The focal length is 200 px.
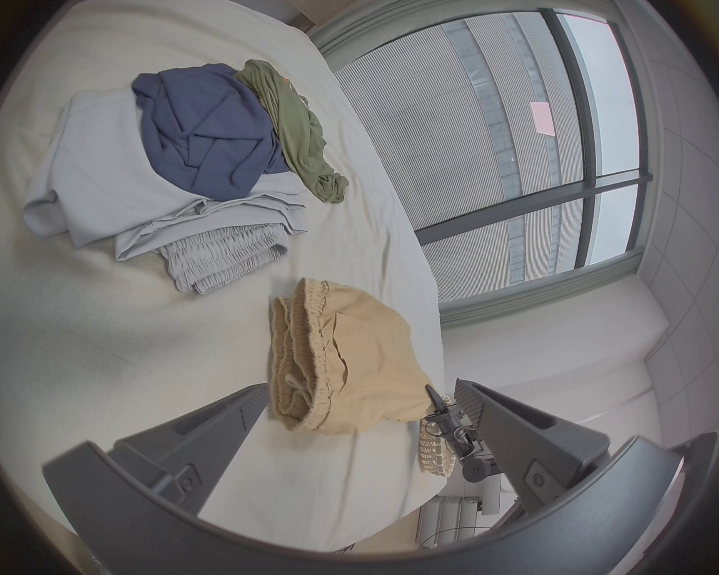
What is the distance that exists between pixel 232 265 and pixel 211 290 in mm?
30

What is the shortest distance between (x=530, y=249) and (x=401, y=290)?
1.661 m

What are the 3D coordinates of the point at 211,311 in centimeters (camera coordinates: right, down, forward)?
(-13.5, 2.2, 15.6)

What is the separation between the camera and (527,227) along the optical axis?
1331 mm

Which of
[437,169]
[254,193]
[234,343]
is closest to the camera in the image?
[234,343]

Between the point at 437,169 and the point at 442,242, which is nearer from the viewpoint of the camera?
the point at 437,169

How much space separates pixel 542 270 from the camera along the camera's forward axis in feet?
5.092

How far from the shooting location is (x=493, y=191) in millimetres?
1280

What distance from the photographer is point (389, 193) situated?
0.943 metres

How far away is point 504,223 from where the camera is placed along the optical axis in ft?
4.480

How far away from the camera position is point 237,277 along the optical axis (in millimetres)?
184

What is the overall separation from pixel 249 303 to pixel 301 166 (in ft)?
0.795

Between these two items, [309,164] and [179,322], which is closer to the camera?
[179,322]

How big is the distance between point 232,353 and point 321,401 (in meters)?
0.096

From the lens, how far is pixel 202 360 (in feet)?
0.450

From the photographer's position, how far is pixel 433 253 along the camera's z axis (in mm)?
1700

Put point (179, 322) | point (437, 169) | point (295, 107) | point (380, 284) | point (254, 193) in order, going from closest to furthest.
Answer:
point (179, 322) < point (254, 193) < point (295, 107) < point (380, 284) < point (437, 169)

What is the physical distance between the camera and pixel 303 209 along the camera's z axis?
1.017 feet

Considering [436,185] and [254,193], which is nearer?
[254,193]

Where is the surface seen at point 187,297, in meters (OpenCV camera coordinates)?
(-0.149, 0.009, 0.139)

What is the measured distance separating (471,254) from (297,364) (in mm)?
1834

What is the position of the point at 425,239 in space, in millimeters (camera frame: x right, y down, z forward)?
(559, -403, 1610)

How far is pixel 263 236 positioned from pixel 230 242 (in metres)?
0.035
